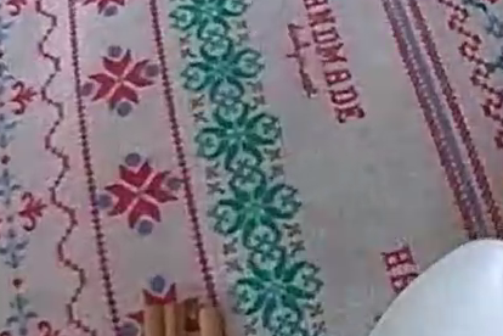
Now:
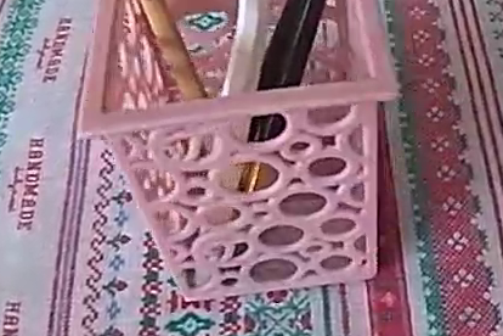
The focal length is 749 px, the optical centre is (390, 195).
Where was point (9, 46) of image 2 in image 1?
out of view
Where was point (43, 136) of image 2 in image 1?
out of view
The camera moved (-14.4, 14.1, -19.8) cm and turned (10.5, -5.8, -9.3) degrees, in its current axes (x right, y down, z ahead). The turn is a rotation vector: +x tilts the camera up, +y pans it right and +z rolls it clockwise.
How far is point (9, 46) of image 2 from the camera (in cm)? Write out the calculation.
Same point in image 1: out of view, so can't triangulate
Estimated depth ≈ 30.6 cm
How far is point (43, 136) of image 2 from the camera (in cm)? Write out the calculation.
Same point in image 1: out of view, so can't triangulate
Estimated depth ≈ 27.7 cm
